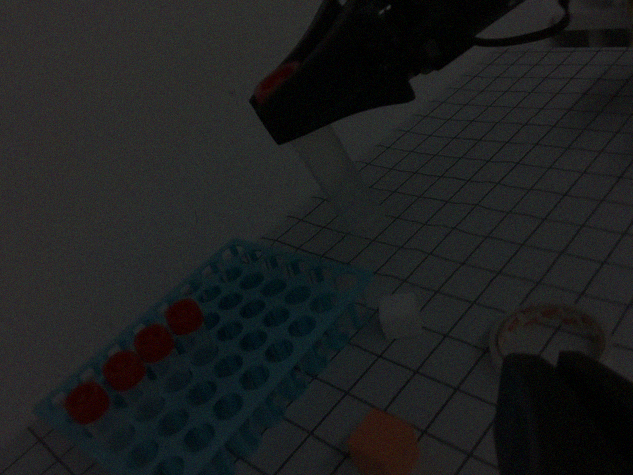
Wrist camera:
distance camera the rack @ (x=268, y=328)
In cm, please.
52.5 centimeters
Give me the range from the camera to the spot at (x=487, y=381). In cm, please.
47.9 centimeters
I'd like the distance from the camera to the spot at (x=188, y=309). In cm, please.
54.3 centimeters
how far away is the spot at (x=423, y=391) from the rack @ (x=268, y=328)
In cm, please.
14.1 centimeters
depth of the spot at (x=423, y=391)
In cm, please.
48.7 centimeters
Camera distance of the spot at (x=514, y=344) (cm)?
50.0 centimeters
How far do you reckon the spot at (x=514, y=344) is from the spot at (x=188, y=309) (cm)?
28.4 centimeters
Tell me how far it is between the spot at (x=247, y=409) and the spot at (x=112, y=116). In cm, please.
32.8 centimeters
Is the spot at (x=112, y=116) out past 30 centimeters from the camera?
Yes
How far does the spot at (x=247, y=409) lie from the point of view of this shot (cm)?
46.0 centimeters
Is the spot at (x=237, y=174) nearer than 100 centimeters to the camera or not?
Yes
